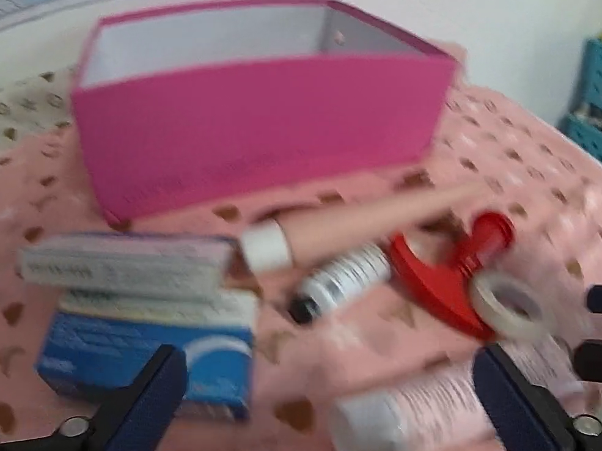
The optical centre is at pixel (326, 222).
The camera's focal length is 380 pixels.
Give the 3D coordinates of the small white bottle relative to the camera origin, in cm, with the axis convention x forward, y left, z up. (19.1, -0.6, -2.2)
